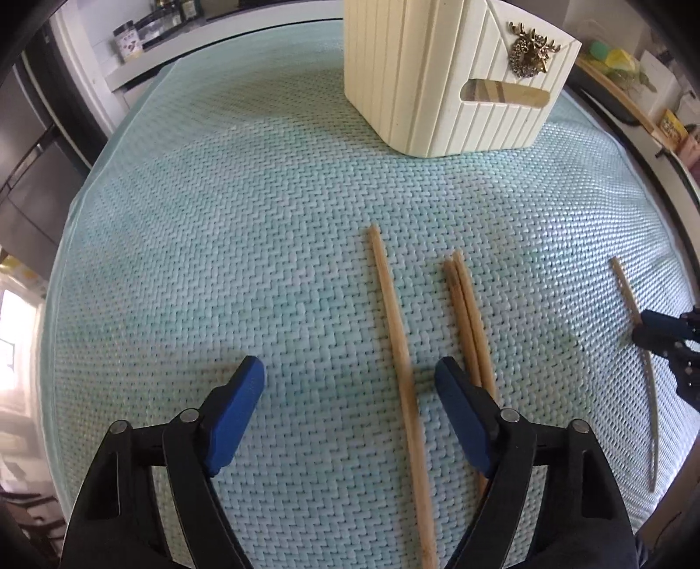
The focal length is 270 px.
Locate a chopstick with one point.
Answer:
(626,289)

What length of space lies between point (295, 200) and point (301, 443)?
13.0 cm

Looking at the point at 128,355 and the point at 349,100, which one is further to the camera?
the point at 349,100

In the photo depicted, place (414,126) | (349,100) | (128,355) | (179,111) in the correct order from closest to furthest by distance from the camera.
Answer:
(128,355), (414,126), (349,100), (179,111)

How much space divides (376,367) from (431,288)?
0.048 meters

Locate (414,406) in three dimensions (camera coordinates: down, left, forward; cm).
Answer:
(5.1, -2.9, 10.9)

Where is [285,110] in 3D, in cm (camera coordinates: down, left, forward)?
(-15.6, 5.4, 19.3)

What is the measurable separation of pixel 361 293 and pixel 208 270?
85mm

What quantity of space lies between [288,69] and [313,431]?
0.348 m

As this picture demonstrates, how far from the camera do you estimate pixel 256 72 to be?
0.237 metres

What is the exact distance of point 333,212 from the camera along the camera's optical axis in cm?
14.9

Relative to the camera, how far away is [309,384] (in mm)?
115

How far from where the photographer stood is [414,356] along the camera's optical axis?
11.9cm

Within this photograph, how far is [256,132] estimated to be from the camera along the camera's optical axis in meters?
0.180

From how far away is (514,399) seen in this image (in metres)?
0.108

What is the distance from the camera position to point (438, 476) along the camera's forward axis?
0.317ft

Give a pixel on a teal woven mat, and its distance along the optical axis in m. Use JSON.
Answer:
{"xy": [263, 228], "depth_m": 0.146}

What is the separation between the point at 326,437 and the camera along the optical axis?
10.6 cm

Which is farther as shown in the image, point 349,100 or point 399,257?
point 349,100

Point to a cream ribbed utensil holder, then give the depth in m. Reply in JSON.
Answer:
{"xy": [438, 79], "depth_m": 0.108}
